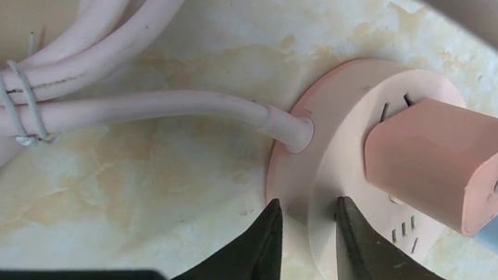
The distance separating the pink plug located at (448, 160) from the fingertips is 54 mm.
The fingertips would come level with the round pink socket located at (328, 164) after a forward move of 5 mm.
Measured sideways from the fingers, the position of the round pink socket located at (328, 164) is 6 mm right.
